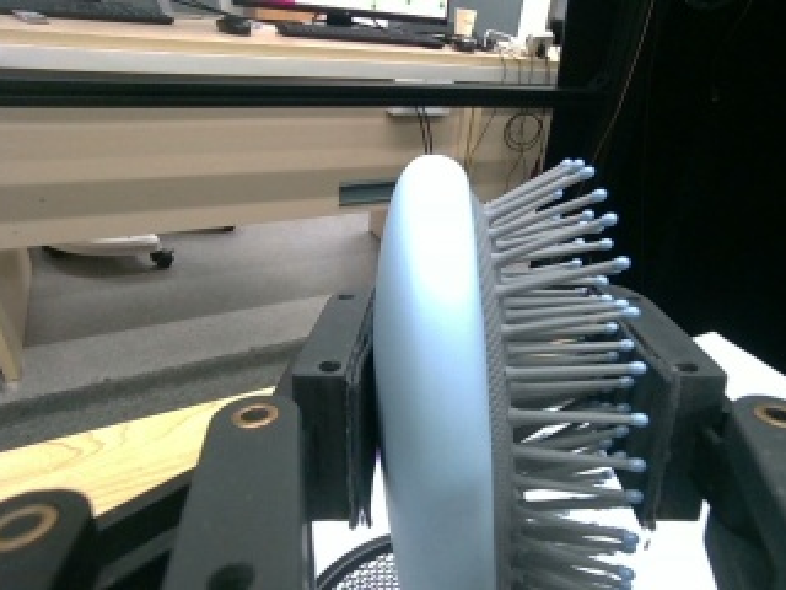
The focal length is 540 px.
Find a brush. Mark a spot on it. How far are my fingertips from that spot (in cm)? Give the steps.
Where the fingertips would meet: pixel (476, 330), depth ≈ 11.4 cm
Brush: pixel (546, 411), depth ≈ 8.2 cm
Forward = object depth - fingertip depth = 8.2 - 11.4 = -3.2 cm
Right of the fingertips ≈ 0.8 cm
Down from the fingertips ≈ 1.1 cm
Total distance = √(forward² + right² + down²) = √((-3.2)² + 0.8² + 1.1²) = 3.5 cm
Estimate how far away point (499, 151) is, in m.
1.578
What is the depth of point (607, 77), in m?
1.230
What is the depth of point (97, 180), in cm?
112.0
